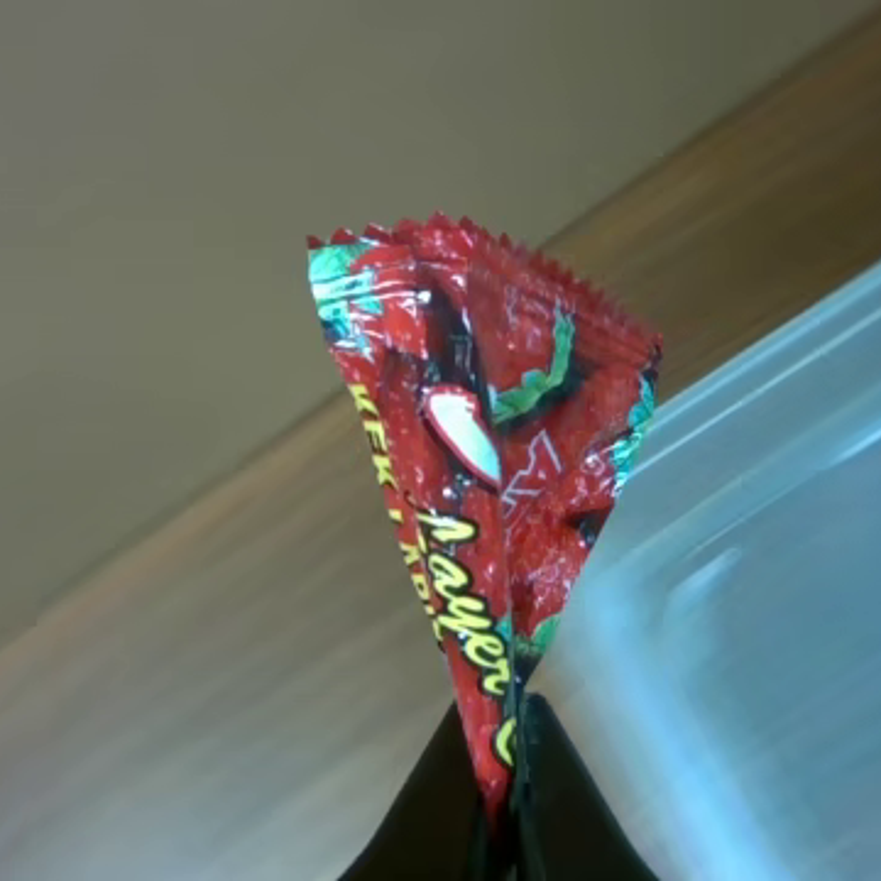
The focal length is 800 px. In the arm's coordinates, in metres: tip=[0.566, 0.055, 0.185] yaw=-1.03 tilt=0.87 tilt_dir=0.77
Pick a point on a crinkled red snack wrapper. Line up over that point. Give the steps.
Crinkled red snack wrapper: at (485, 441)
Going straight down, the gripper lands at: (648, 763)
Gap right in the image ≈ 0.010 m, after correcting for the viewing angle (in raw pixels, the point is left of the landing spot)
Gap up in the image ≈ 0.020 m
Image right, in the arm's axes = (cos(yaw), sin(yaw)) = (cos(-1.03), sin(-1.03)) = (0.515, -0.857)
Image up, in the arm's axes = (-sin(yaw), cos(yaw)) = (0.857, 0.515)
Move = gap right * image right + gap up * image up = 0.010 * (0.515, -0.857) + 0.020 * (0.857, 0.515) = (0.022, 0.002) m
Target = tip + move = (0.566, 0.055) + (0.022, 0.002) = (0.588, 0.057) m
Distance to move = sqrt(0.022^2 + 0.002^2) = 0.022 m
Already lined up (within 0.02 m)? 0.022 >= 0.02, so no
